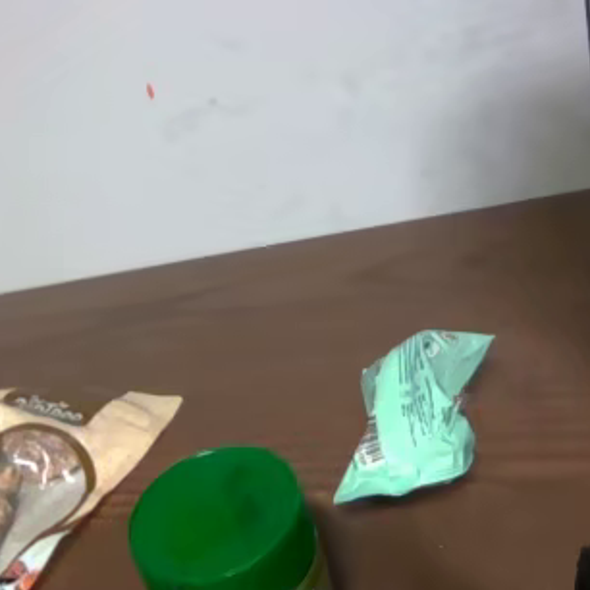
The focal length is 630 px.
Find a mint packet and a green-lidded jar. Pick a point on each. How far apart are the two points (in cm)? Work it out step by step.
Mint packet: at (413, 450), depth ≈ 29.3 cm
Green-lidded jar: at (224, 548), depth ≈ 21.3 cm
Gap in the image plane ≈ 8.5 cm
Depth gap = 29.3 - 21.3 = 8.0 cm
Distance = sqrt(gap in the image plane^2 + depth gap^2) = sqrt(8.5^2 + 8.0^2) = 11.7 cm
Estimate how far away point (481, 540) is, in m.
0.286
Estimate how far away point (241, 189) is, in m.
0.610
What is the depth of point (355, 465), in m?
0.302
